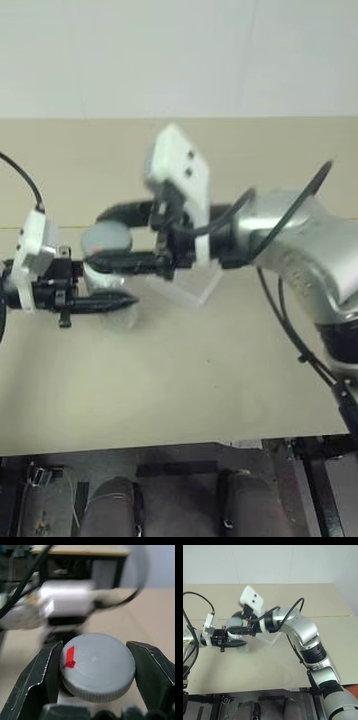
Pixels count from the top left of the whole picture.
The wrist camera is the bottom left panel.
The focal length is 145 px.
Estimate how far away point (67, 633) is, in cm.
16.1
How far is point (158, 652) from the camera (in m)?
0.075
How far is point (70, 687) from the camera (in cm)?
7.6
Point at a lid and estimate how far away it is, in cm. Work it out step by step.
Position in the image: (96, 670)
Edge pixels: (60, 664), (134, 671)
Size in pixels = √((134 − 60)² + (671 − 664)²) = 74 px
Physical size ≈ 4.3 cm
Depth = focal length × physical size / size in pixels = 145 × 4.3 / 74 = 8.4 cm
